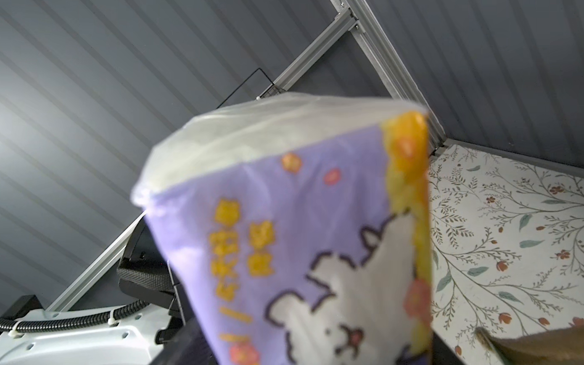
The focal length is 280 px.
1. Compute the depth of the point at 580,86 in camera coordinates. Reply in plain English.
From the lens, the point at 580,86 is about 33.8 cm away.
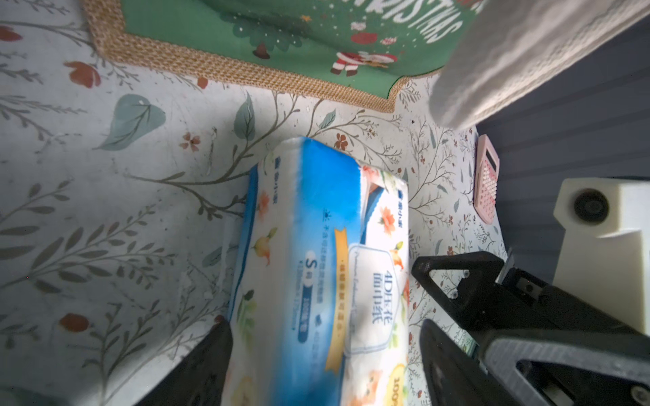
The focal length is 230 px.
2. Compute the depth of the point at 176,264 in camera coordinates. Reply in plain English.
From the lens, the point at 176,264 is about 12.1 cm away.
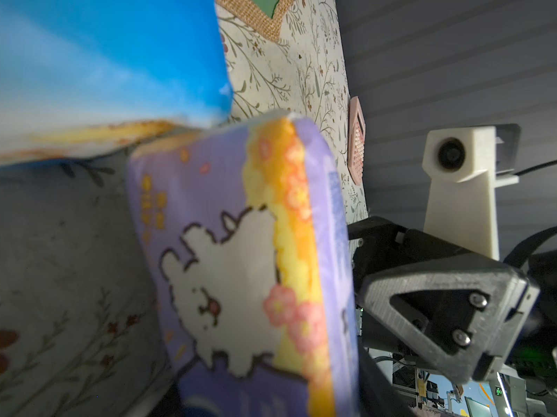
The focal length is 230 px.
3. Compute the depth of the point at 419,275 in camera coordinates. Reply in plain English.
From the lens, the point at 419,275 is about 11.0 cm away.
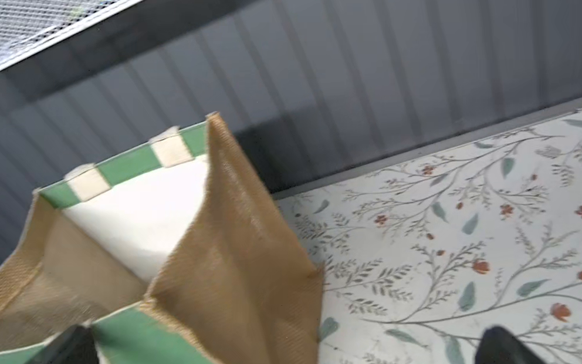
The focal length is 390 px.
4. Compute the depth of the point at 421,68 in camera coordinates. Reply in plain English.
From the lens, the point at 421,68 is about 49.5 cm away.
